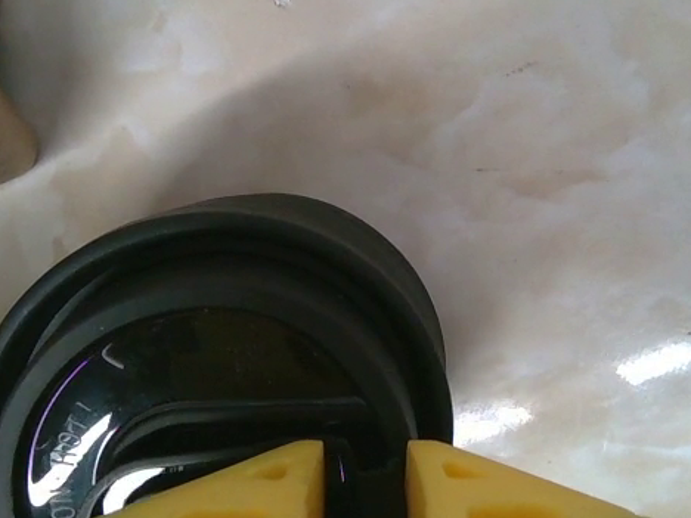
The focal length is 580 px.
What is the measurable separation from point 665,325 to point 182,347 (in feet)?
0.358

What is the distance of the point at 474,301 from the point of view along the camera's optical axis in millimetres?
143

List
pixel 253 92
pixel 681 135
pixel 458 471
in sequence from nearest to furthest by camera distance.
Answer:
pixel 458 471 < pixel 681 135 < pixel 253 92

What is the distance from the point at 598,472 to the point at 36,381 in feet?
0.415

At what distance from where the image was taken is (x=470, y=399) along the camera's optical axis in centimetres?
14.7

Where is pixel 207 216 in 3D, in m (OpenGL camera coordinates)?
(-0.024, 0.007, -0.101)

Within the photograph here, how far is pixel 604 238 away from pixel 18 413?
124 mm

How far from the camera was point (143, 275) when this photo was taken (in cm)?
9.8

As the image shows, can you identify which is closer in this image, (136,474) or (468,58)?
(136,474)

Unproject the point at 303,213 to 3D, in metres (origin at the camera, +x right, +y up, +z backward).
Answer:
(-0.009, 0.009, -0.119)

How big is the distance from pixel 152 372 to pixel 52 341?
0.054ft

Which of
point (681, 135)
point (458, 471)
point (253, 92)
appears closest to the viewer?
point (458, 471)

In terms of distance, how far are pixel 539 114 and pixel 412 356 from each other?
0.066 meters

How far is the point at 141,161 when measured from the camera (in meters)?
0.158

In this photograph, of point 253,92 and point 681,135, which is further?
point 253,92

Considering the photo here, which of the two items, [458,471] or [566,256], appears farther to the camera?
[566,256]

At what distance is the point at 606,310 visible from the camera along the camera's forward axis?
137mm

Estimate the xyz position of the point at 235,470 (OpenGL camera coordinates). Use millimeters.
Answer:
(-15, -29, -80)

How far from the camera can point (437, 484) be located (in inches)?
2.94

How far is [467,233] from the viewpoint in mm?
141

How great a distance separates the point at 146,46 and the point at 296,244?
0.085 m

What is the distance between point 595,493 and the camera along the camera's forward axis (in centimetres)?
14.3

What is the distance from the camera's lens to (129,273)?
0.100 meters
